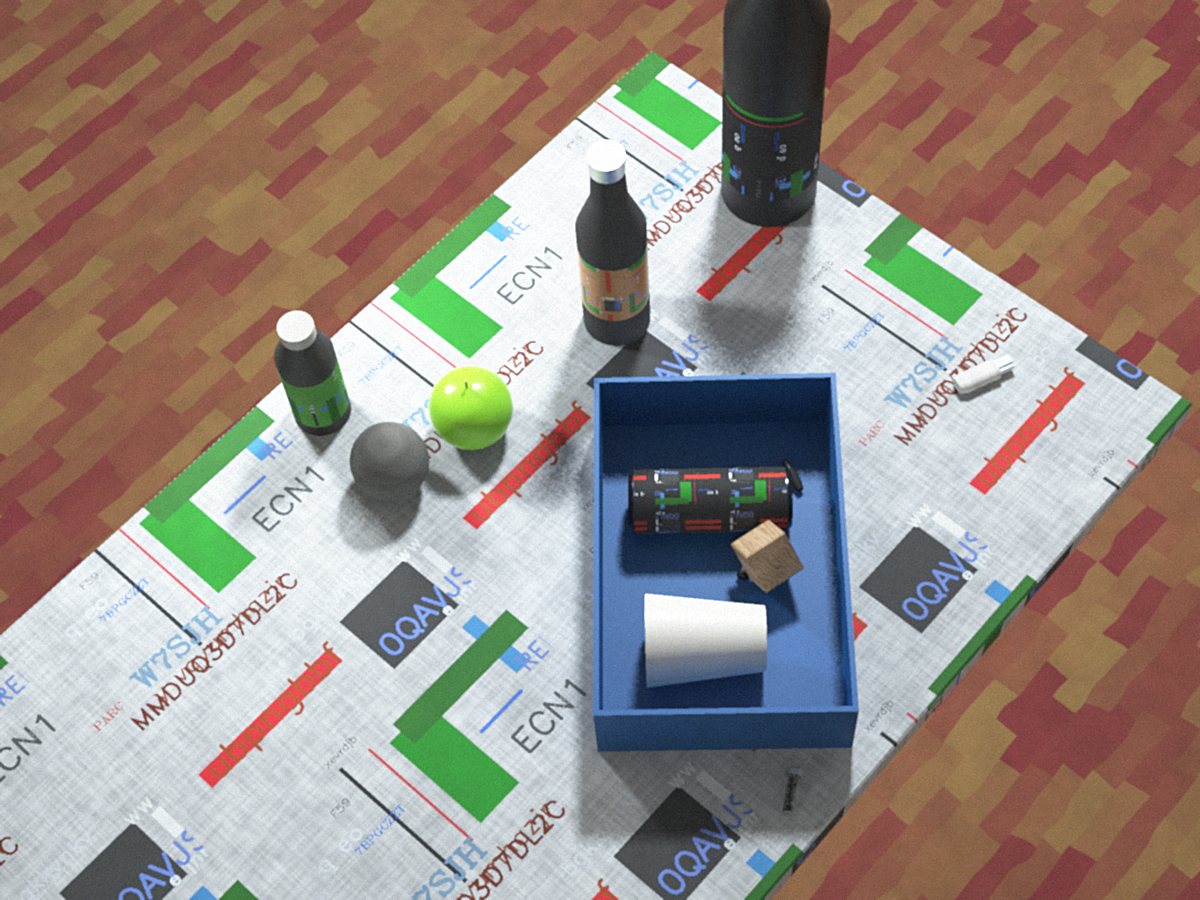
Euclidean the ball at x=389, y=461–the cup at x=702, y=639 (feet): 1.0
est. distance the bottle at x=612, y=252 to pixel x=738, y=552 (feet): 0.9
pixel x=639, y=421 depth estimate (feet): 5.6
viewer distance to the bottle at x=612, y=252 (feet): 5.4
